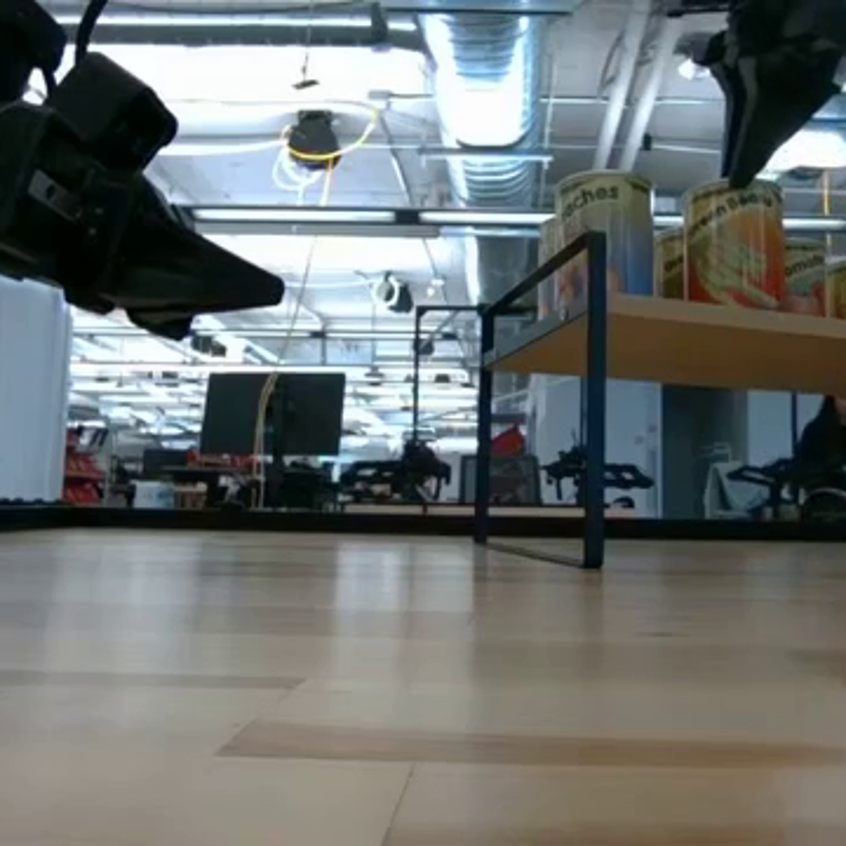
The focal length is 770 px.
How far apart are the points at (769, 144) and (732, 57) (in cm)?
7.1
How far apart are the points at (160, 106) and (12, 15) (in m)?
0.08
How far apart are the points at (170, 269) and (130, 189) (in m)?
0.04
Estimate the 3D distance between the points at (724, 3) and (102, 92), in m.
0.35
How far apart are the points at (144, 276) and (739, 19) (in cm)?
38.8
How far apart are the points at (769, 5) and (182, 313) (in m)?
0.37
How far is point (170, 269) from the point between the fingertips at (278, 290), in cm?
5.0
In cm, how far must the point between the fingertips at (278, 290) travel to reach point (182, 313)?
5.4
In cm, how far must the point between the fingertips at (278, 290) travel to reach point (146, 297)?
5.9
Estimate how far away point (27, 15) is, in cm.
37.6
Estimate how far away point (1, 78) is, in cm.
37.2
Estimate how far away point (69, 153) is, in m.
0.35
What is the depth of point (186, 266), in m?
0.36
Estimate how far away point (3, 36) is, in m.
0.37
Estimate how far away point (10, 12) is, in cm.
36.8
